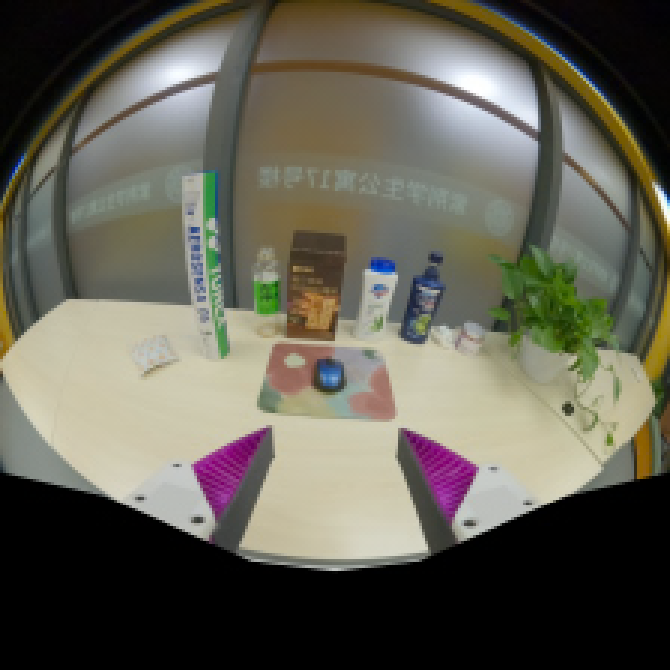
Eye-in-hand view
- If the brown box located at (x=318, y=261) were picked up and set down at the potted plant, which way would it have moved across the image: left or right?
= right
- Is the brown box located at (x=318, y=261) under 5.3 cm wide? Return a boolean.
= false
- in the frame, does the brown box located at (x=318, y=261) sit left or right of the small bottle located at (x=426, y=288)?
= left
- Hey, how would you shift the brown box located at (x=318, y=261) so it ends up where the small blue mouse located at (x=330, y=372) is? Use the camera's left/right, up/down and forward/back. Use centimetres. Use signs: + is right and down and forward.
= +2.5, +22.0, -3.0
